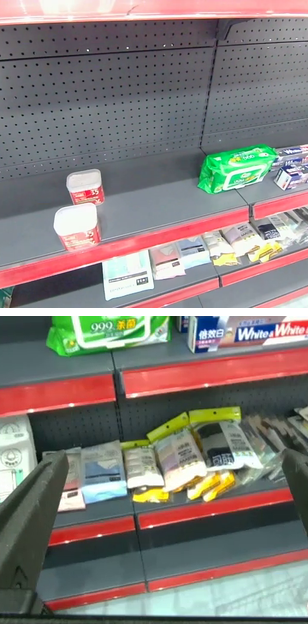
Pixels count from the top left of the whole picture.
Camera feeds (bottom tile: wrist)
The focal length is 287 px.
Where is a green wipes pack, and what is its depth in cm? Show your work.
Location: (107, 331)
Opposite edges: (47, 336), (170, 336)
Size in pixels = 170 - 47 = 123 px
Actual size ~ 20.6 cm
Depth = focal length * actual size / size in pixels = 287 * 20.6 / 123 = 48.1 cm
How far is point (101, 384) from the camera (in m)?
0.438
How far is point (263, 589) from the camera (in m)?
1.076
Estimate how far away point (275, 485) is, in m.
0.793
